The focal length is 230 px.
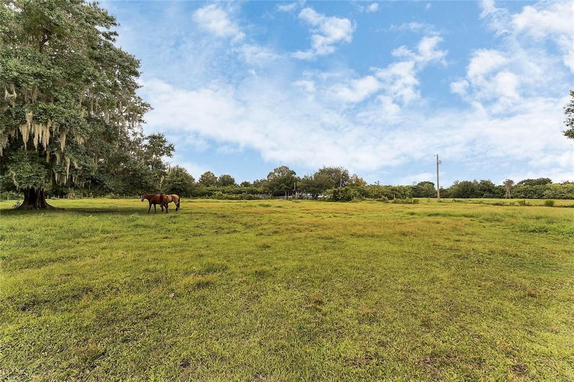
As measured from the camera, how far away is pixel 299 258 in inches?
228

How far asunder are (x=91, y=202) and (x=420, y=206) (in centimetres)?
3271

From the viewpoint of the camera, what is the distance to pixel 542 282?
4551 millimetres

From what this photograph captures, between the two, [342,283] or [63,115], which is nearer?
[342,283]

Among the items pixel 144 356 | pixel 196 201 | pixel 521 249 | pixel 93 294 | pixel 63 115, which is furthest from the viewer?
pixel 196 201

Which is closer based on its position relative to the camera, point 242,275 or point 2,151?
point 242,275

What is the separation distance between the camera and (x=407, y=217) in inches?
509

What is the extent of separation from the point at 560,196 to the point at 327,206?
40.8m

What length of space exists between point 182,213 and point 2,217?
6715 mm

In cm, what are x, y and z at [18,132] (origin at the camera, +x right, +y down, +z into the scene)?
(-1224, -267, 1061)

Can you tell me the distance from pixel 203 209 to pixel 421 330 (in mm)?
16200

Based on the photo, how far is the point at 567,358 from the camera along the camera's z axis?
259 centimetres

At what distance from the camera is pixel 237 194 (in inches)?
1922

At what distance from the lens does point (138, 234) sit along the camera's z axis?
787cm

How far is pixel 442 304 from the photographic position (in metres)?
3.63

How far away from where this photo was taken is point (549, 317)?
335 cm

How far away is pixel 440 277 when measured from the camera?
4.66 metres

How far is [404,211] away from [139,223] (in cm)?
1544

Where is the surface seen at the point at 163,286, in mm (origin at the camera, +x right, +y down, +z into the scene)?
(-2191, 1694, 4129)

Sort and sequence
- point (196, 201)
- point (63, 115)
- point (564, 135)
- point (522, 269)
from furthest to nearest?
point (196, 201) → point (564, 135) → point (63, 115) → point (522, 269)

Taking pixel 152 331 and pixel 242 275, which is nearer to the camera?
pixel 152 331

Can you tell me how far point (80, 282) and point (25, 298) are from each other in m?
0.67

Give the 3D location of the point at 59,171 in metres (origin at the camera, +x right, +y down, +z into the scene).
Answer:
(-10.62, -0.90, 10.86)
